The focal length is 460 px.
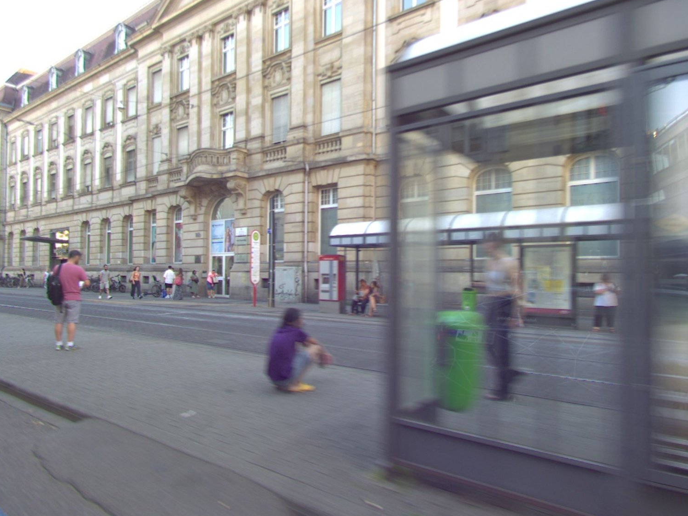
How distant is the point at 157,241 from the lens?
29.1 metres

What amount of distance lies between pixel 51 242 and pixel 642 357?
43199 millimetres

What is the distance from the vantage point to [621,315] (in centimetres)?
214

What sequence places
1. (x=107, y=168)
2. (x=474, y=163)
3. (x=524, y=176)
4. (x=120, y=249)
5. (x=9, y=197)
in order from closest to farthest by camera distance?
1. (x=524, y=176)
2. (x=474, y=163)
3. (x=120, y=249)
4. (x=107, y=168)
5. (x=9, y=197)

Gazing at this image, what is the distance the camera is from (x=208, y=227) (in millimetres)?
26518

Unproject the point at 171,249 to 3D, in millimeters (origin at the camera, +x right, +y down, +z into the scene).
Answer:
(-10883, -537, 28790)

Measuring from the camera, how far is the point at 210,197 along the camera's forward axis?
25.9 m

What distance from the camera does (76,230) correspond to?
37.9 meters

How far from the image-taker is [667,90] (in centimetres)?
208

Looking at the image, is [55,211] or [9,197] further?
[9,197]

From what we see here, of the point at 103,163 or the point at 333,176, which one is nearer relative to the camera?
the point at 333,176

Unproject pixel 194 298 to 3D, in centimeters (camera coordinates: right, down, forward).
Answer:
(-853, 221, 2597)

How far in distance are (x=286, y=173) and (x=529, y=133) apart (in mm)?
19088

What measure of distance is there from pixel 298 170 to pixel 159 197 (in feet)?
39.0

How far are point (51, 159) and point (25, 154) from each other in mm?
7107

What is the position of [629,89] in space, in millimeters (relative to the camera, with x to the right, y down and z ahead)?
(1316, -755, 2155)

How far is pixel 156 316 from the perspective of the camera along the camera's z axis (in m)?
15.8

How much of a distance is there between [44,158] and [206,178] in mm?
28419

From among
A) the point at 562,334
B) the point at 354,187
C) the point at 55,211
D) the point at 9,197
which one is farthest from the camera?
the point at 9,197

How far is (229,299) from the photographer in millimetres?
24167

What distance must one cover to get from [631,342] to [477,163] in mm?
9873

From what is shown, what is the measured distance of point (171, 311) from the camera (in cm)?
1796
